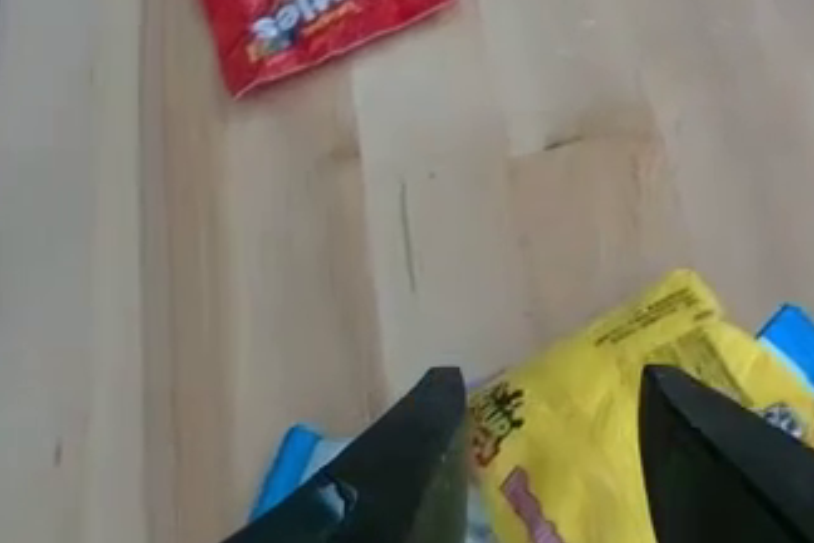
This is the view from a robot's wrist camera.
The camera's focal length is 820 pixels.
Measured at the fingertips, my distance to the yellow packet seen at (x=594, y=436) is 0.067 meters.
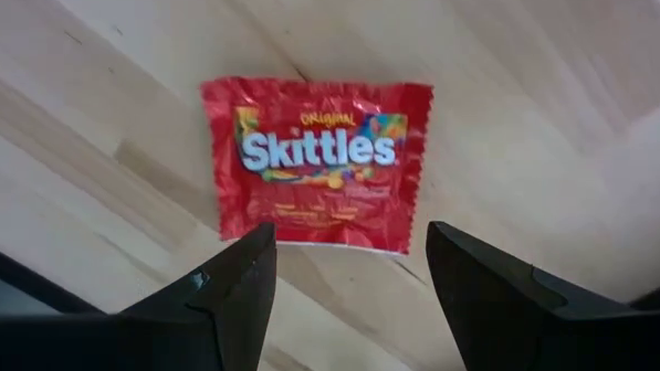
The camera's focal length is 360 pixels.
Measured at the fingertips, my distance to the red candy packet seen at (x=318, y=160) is 0.038 meters.
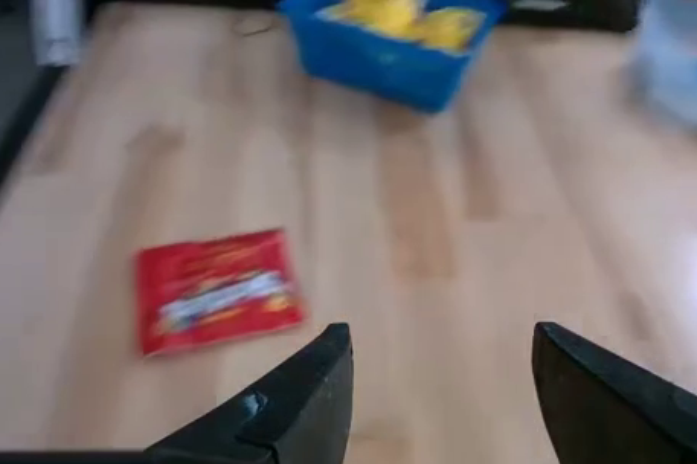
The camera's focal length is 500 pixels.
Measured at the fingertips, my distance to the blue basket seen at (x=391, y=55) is 0.319 meters.
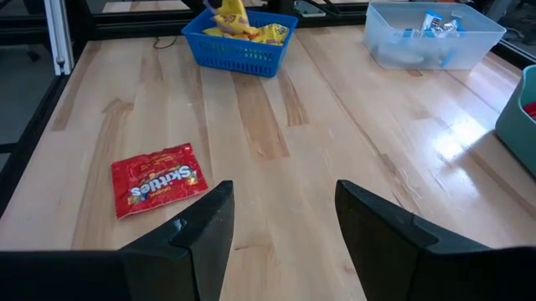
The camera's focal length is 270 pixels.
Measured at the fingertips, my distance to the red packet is 0.195 meters.
